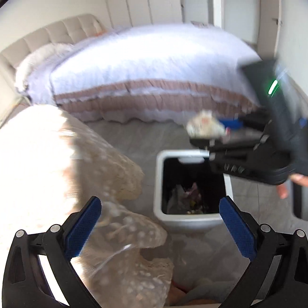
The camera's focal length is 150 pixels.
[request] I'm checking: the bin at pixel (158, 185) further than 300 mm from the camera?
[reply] yes
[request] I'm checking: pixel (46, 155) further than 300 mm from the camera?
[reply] no
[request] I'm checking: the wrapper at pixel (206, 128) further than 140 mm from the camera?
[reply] yes
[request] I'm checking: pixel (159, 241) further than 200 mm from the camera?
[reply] yes
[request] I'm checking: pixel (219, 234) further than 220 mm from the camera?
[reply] yes
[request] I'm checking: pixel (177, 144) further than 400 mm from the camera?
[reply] yes
